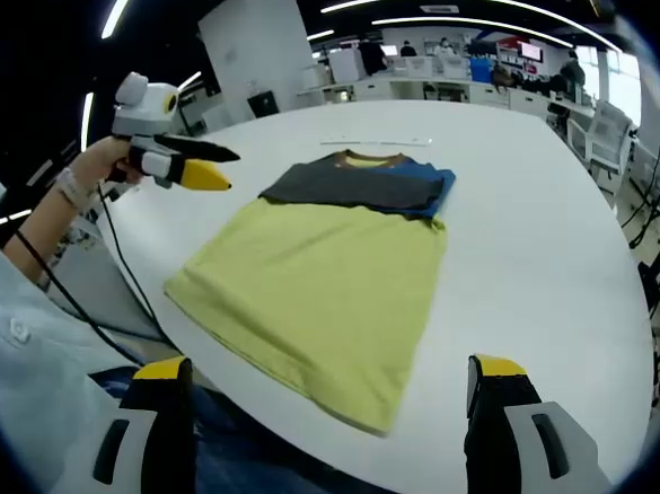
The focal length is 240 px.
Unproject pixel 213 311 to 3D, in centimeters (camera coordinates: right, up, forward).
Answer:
(-14.6, -8.1, 26.8)

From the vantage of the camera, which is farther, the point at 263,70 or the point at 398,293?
the point at 263,70

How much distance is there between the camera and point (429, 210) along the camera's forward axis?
0.959ft

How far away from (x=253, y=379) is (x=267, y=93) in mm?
3042

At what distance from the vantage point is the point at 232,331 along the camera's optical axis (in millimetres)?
241

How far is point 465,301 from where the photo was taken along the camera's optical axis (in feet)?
0.664

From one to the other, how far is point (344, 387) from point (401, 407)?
49 millimetres

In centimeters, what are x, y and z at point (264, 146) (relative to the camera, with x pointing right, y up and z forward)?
(-22.9, 35.8, 76.9)

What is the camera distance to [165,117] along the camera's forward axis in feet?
0.647

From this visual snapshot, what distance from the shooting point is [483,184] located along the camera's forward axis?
1.092ft

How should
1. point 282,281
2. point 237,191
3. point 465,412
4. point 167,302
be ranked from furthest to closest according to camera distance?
point 237,191
point 167,302
point 282,281
point 465,412

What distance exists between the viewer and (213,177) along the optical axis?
0.630 feet

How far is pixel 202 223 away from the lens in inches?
17.72

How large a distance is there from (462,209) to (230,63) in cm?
354.4

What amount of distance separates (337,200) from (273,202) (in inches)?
4.96

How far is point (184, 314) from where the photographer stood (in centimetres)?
27.7

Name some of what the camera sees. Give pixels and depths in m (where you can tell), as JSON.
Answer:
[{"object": "cable", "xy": [126, 267]}, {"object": "white table", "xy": [535, 246]}, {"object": "pale thin strip", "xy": [376, 141], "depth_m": 0.549}]

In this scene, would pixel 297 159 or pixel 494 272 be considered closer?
pixel 494 272
